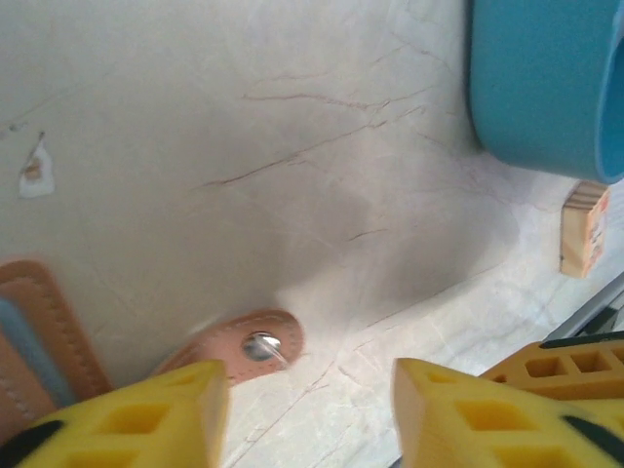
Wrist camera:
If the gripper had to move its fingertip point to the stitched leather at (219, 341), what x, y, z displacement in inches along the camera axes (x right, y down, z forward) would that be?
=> [-0.9, -0.3, 0.4]
